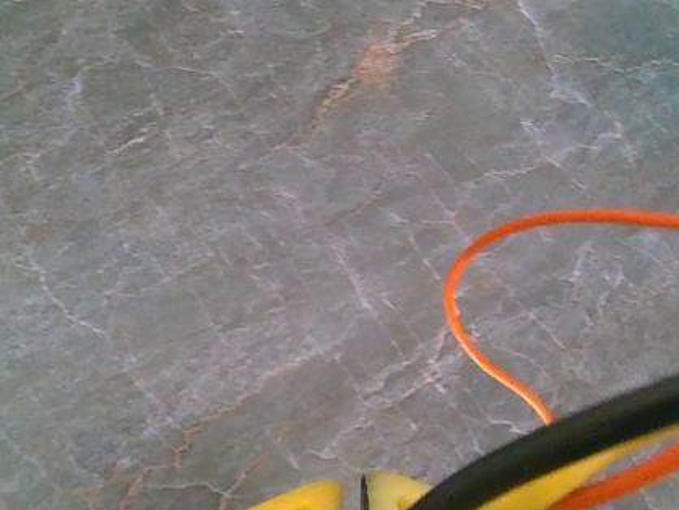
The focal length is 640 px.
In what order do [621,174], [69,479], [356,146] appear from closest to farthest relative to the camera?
[69,479], [356,146], [621,174]

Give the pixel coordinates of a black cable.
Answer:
[624, 411]

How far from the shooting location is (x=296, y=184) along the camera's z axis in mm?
168

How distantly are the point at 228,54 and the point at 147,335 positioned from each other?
0.078 meters

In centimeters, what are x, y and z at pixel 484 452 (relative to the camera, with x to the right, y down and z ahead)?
(3.7, 5.1, 16.2)

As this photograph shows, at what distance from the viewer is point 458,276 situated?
174 millimetres

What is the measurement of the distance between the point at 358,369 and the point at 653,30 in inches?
6.60

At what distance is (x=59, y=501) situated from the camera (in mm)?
131

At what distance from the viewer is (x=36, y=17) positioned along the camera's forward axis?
161mm

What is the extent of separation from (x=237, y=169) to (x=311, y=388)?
0.058 m

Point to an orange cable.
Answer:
[480, 361]

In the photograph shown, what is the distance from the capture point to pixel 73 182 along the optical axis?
5.97 inches

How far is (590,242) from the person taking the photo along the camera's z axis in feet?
0.627

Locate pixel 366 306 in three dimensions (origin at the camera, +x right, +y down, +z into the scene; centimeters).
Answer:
(0.7, 1.3, 16.4)

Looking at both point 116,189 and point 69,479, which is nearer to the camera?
point 69,479

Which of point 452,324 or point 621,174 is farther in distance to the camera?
point 621,174

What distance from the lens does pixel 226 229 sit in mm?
159

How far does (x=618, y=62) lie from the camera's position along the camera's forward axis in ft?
0.711

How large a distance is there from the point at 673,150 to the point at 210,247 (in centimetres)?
15.8
